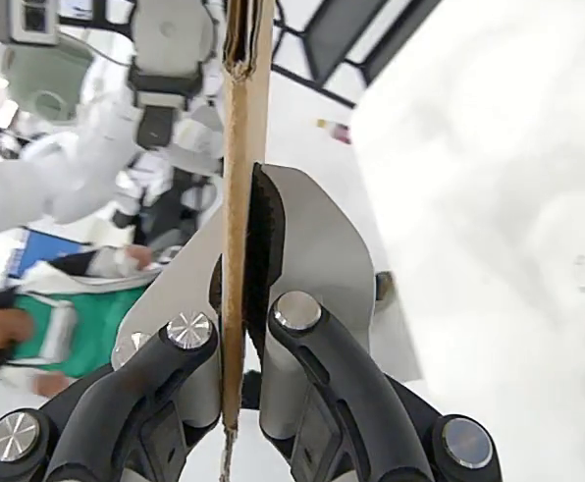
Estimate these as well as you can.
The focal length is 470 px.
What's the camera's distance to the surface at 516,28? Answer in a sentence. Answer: The surface at 516,28 sits about 43.7cm away.
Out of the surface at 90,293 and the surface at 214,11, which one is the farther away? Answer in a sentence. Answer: My answer is the surface at 90,293.
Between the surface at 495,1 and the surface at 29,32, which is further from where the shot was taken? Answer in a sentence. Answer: It's the surface at 495,1.
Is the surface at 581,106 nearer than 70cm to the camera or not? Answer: Yes
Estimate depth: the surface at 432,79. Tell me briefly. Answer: Depth: 52.5cm.
